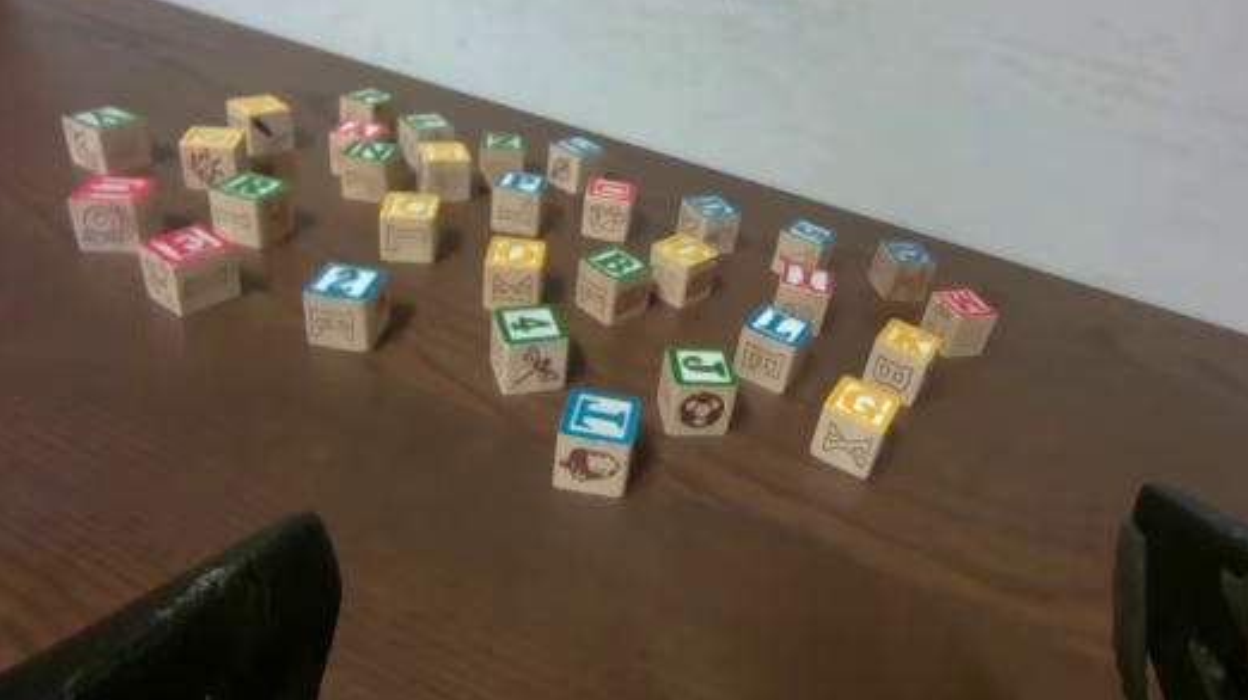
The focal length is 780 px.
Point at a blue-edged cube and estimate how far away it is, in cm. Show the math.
Location: (603, 414)
Edge pixels: (586, 493), (605, 392)
Apparent span = √((605 - 586)² + (493 - 392)²) = 103 px
Actual span ≈ 4.2 cm
Distance from the camera = focal length × actual span / apparent span = 780 × 4.2 / 103 = 31.8 cm
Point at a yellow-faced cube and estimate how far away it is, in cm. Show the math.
Location: (857, 414)
Edge pixels: (835, 467), (870, 386)
Apparent span = √((870 - 835)² + (467 - 386)²) = 88 px
Actual span ≈ 4.2 cm
Distance from the camera = focal length × actual span / apparent span = 780 × 4.2 / 88 = 37.2 cm
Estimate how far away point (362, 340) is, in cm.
36.9
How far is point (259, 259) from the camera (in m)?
0.423
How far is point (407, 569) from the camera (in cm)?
27.8
